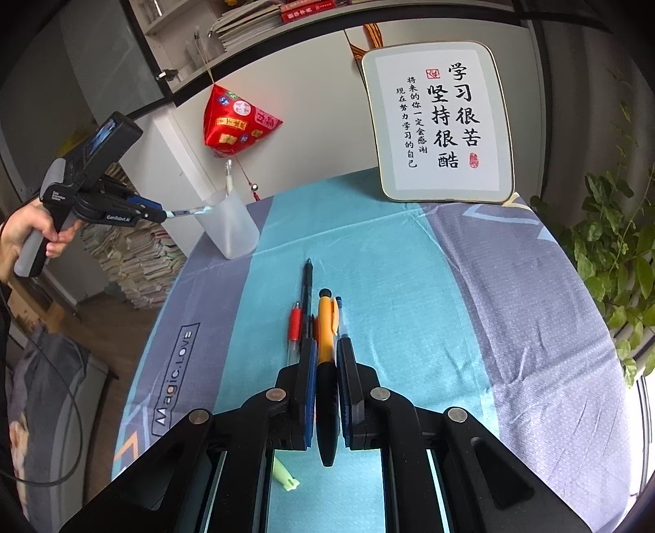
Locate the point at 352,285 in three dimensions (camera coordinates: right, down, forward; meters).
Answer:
(0.029, 0.006, 0.268)

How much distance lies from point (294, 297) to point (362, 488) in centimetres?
20.8

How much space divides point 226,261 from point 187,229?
1.698 ft

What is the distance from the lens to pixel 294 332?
0.241 m

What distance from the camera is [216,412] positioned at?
0.210m

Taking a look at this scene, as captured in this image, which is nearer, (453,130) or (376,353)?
(376,353)

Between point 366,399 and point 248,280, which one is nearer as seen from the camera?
point 366,399

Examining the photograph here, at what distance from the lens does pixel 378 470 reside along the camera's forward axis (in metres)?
0.140

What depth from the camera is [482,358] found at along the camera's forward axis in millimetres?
168

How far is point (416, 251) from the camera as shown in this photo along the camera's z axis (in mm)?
268

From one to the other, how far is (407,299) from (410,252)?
2.51 inches

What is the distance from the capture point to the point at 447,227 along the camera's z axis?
275mm

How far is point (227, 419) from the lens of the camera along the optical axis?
0.220 feet

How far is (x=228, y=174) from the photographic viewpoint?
334 mm

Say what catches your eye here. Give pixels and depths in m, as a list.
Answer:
- cup [229, 230]: 0.348 m
- small green cap [287, 478]: 0.147 m
- calligraphy board [442, 123]: 0.260 m
- orange pen [328, 328]: 0.127 m
- red pen [295, 324]: 0.248 m
- black pen [307, 283]: 0.283 m

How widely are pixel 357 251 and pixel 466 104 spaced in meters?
0.252

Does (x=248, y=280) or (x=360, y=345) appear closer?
(x=360, y=345)

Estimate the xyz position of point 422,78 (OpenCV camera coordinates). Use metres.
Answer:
(0.130, -0.270, 0.241)
